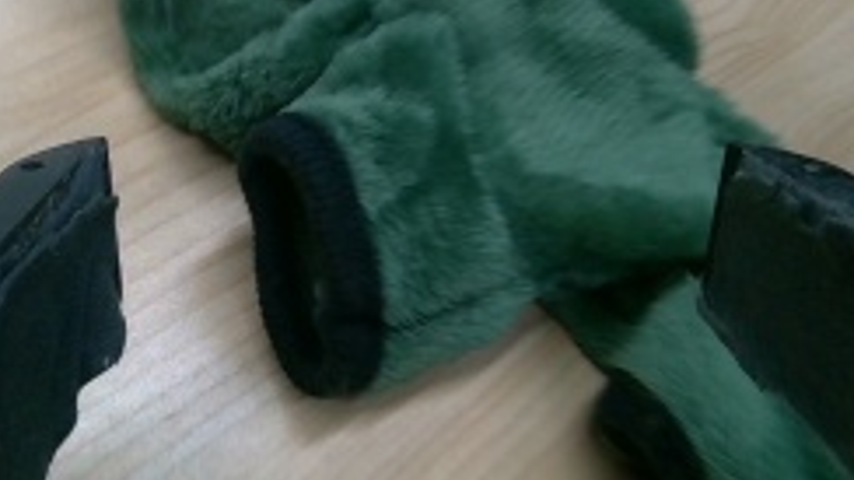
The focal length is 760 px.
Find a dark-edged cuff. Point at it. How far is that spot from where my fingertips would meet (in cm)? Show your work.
Where the fingertips would meet: pixel (401, 222), depth ≈ 11.4 cm
Dark-edged cuff: pixel (309, 261), depth ≈ 14.9 cm
Ahead = object depth - fingertip depth = 14.9 - 11.4 = 3.5 cm
Right of the fingertips ≈ -1.5 cm
Down from the fingertips ≈ 1.0 cm
Straight-line distance = √(ahead² + right² + down²) = √(3.5² + (-1.5)² + 1.0²) = 3.9 cm
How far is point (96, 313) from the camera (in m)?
0.09
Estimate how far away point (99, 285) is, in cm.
9.1
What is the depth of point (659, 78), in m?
0.19
